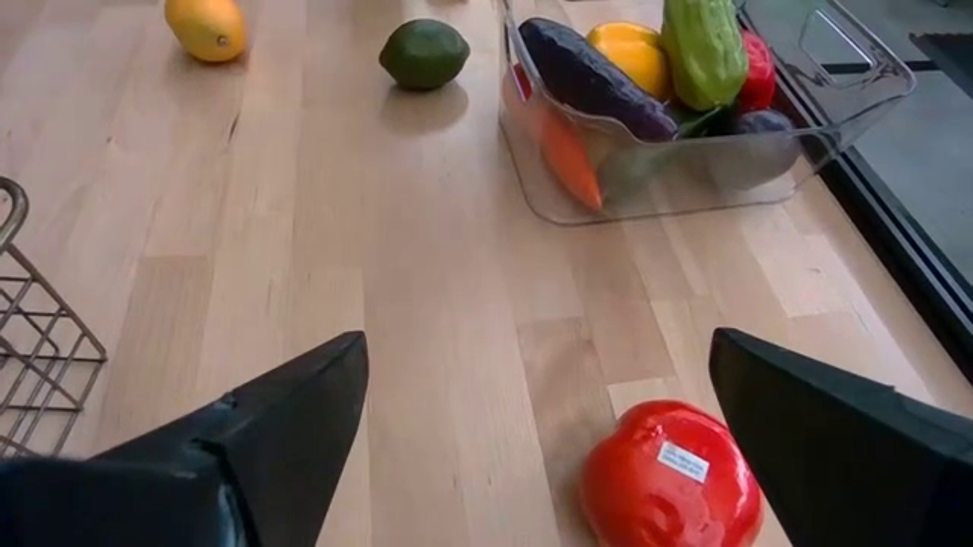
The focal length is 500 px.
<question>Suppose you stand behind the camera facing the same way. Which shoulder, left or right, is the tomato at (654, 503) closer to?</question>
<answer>right</answer>
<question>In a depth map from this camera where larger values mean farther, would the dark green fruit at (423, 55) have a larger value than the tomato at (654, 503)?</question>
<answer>yes</answer>
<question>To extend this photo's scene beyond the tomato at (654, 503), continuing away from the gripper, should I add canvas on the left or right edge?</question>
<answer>right</answer>
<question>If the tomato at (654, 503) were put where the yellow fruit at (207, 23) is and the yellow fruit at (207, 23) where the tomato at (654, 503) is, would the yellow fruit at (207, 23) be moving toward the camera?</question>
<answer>yes</answer>
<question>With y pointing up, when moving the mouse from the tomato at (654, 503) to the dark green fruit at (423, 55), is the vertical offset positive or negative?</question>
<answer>positive</answer>
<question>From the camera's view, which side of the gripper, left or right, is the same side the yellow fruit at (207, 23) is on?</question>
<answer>left</answer>
